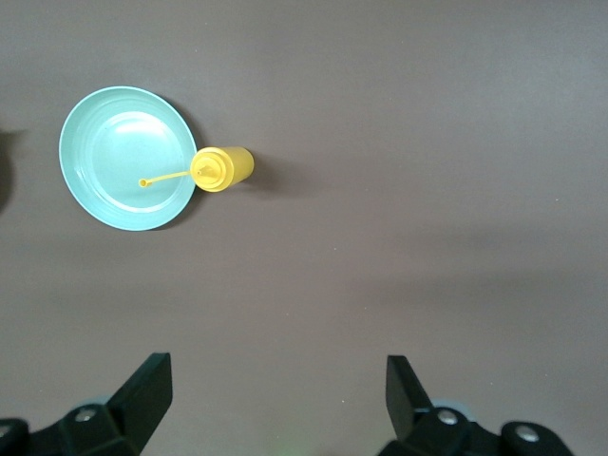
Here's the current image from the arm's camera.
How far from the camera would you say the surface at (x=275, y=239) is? Maybe 55.0 centimetres.
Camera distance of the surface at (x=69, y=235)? Approximately 56.7 centimetres.
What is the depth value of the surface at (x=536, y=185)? It's 51.4 centimetres away.
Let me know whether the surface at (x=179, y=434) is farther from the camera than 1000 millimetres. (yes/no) No
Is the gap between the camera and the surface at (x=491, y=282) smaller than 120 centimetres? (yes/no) Yes
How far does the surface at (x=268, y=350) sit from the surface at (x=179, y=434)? Close to 23.5 centimetres.
